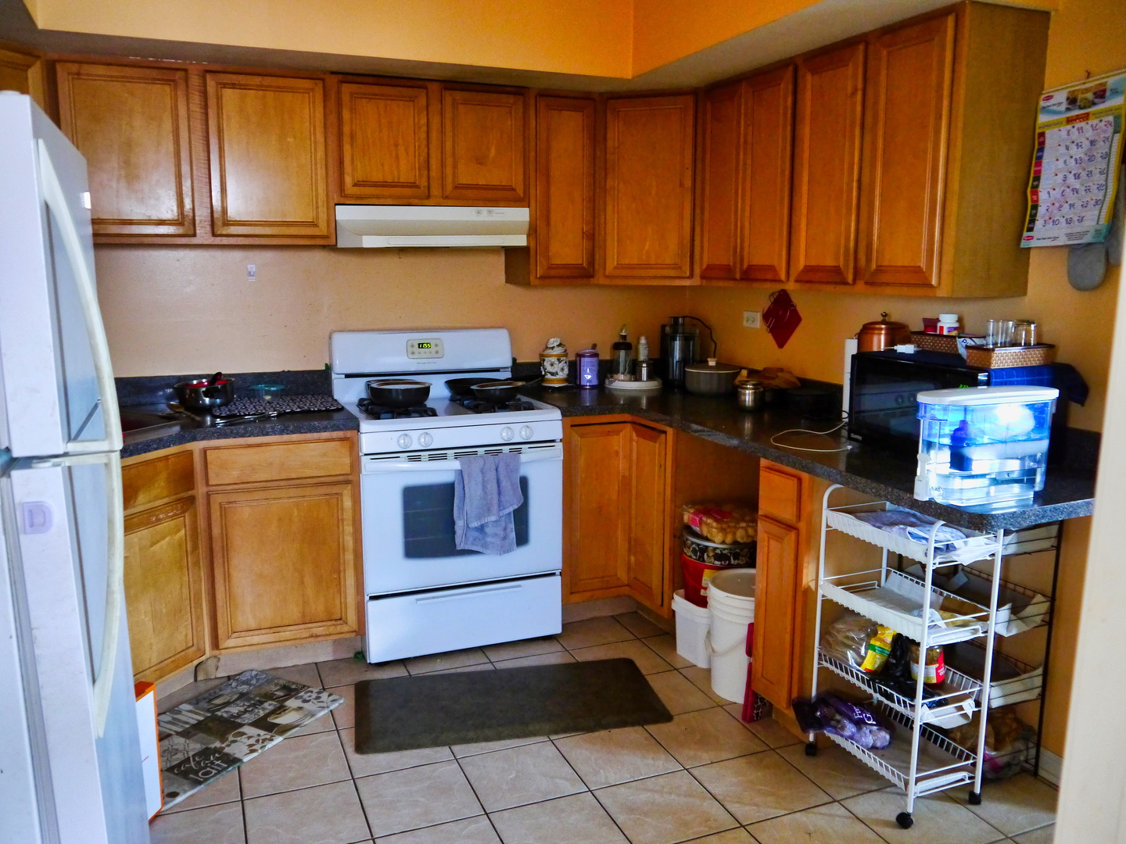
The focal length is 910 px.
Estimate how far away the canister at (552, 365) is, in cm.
407.2
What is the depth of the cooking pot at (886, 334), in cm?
297.6
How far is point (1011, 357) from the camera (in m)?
2.428
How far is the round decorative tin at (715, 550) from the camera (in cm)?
337.3
